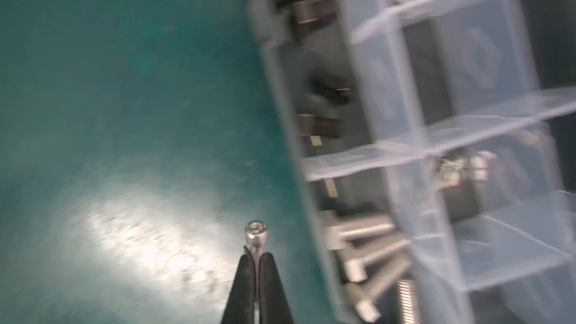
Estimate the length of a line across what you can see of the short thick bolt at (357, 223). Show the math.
True span: about 4.9 cm
Edge pixels: (325, 231), (390, 217)
Apparent span = sqrt((390 - 325)^2 + (231 - 217)^2) = 66 px
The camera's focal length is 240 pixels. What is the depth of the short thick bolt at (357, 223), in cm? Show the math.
Distance from the camera = focal length * true span / apparent span = 240 * 4.9 / 66 = 17.8 cm
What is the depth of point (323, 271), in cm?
18.9
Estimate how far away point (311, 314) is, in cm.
19.1
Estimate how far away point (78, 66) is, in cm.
18.7
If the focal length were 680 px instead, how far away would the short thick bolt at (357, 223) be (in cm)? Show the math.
Distance from the camera = focal length * true span / apparent span = 680 * 4.9 / 66 = 50.5 cm
